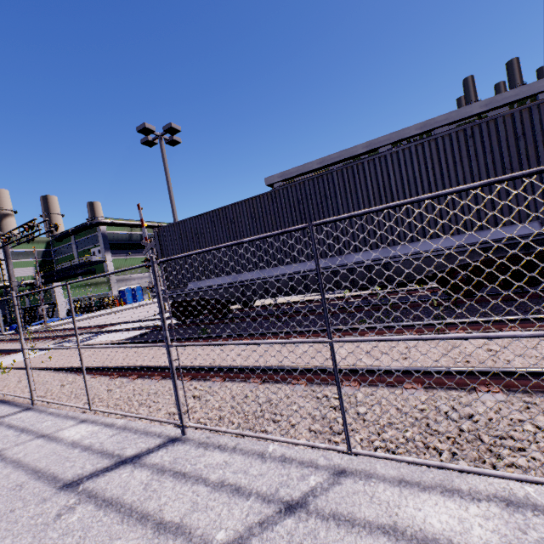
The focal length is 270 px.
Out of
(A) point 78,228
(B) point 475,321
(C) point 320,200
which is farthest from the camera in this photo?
(A) point 78,228

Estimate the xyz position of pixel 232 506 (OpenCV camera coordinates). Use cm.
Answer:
(-33, 193, 225)

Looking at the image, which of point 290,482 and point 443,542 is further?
point 290,482

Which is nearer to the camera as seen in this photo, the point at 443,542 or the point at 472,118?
the point at 443,542

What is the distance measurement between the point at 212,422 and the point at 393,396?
2220mm

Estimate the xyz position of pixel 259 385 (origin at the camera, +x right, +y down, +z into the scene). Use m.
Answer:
(-0.18, 1.69, 4.05)

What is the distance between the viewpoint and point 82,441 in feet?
12.2

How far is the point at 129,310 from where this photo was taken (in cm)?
3117

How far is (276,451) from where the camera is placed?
9.22 ft

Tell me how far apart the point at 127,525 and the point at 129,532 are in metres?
0.08

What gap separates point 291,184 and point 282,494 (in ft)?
24.3

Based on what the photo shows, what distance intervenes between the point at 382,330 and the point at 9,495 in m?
5.68

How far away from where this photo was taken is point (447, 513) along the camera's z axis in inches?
73.8

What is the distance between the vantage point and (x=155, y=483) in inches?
105

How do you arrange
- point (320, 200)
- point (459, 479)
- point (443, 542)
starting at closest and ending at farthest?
point (443, 542)
point (459, 479)
point (320, 200)

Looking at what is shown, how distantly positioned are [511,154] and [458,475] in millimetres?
6641

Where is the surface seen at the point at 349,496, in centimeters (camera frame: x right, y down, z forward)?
(61, 177, 214)

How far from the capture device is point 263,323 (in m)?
8.79

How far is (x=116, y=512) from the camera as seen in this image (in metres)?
2.39

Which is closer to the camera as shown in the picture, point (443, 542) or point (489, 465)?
point (443, 542)

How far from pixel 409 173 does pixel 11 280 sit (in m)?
32.8

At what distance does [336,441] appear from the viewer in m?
2.70

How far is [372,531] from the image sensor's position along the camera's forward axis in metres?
1.84
